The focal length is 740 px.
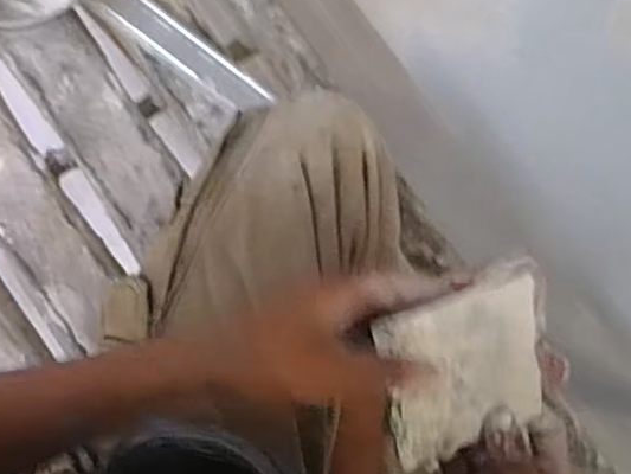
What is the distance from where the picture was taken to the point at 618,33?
1.901 ft

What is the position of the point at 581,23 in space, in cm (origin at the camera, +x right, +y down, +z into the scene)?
(19.3, -15.9, 60.0)

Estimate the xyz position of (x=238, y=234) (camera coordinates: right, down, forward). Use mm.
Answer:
(-56, -2, 506)

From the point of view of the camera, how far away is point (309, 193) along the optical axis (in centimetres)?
51.8

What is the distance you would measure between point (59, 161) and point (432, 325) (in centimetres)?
38.4

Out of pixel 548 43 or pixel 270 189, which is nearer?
pixel 270 189

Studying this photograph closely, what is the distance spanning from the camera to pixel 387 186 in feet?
1.847

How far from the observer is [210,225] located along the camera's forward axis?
1.691 feet

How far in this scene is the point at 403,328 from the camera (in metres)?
0.451

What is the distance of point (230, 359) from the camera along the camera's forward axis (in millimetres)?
492

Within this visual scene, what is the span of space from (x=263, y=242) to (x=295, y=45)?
0.241 meters

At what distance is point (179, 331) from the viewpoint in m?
0.499

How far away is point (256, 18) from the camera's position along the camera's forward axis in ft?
2.217

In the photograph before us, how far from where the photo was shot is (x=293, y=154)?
524 millimetres

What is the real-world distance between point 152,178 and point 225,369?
22.5cm

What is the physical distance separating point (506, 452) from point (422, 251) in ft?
0.749

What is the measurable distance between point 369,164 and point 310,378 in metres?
0.163

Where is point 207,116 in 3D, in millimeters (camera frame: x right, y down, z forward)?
(-99, -106, 652)

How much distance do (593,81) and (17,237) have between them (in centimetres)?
49.5
